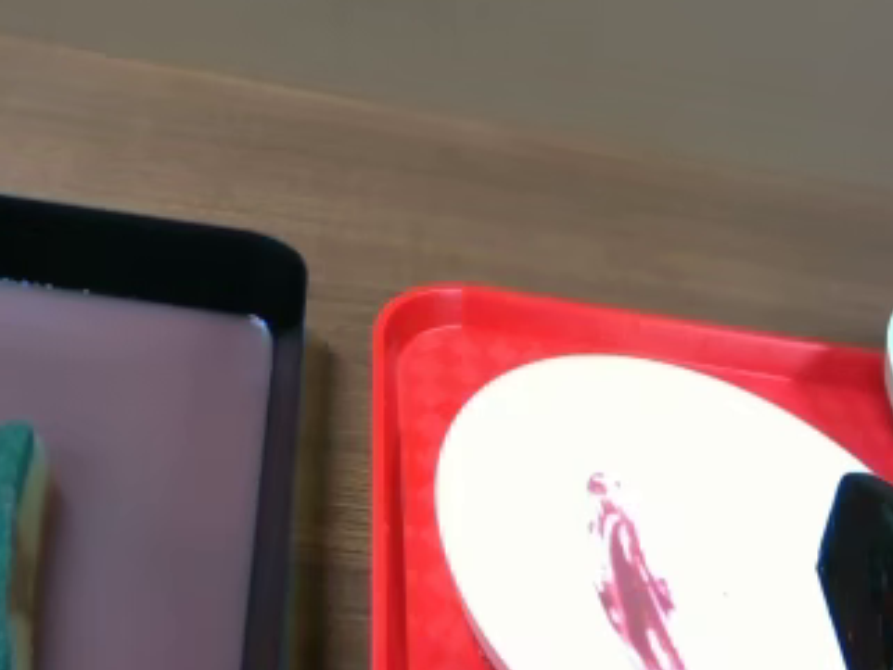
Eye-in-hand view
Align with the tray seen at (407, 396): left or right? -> Right.
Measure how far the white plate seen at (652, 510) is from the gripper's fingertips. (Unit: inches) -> Looks like 10.6 in.
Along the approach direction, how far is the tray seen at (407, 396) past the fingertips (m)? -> 0.224 m more.
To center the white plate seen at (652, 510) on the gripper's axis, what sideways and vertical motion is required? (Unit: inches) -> Move the gripper 4.0 in to the right and 6.9 in down.
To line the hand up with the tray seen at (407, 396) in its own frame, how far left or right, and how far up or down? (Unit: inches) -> To center the tray seen at (407, 396) on the tool axis, the gripper moves 0.5 in to the right and 6.2 in down.
